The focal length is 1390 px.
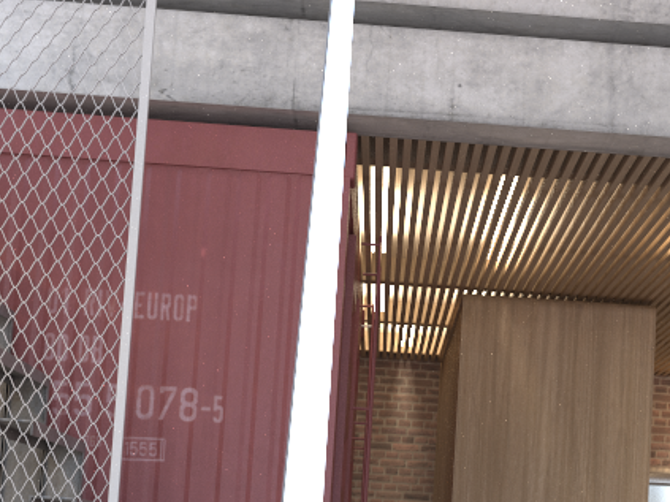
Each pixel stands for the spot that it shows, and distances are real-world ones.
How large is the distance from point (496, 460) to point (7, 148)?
4787mm

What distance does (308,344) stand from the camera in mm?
2664

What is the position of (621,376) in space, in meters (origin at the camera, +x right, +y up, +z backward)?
(2.16, -0.93, -10.35)

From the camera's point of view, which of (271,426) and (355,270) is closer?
(271,426)

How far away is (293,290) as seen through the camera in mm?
6713

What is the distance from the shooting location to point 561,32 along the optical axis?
705 centimetres

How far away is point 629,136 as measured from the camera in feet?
22.1

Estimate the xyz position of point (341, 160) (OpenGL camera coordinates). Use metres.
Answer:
(0.01, 0.17, -2.75)

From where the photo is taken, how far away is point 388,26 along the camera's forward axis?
7.17m

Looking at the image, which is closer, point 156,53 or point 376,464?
point 156,53

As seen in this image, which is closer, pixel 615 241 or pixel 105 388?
pixel 105 388

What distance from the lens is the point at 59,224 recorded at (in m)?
6.81

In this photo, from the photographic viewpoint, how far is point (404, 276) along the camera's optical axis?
33.9 feet

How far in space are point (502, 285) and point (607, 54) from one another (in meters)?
3.80

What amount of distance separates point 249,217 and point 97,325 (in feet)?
2.89

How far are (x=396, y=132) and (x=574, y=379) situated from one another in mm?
3999

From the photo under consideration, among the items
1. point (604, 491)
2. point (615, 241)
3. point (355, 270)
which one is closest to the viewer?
point (355, 270)

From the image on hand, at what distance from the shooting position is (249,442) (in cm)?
656

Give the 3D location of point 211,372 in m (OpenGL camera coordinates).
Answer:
(-0.58, -0.58, -6.64)

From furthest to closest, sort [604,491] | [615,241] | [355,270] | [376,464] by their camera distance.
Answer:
[376,464] > [604,491] > [615,241] > [355,270]

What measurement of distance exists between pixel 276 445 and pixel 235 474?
23 centimetres

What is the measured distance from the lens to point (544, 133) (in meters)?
6.82

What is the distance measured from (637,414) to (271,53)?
15.8 ft
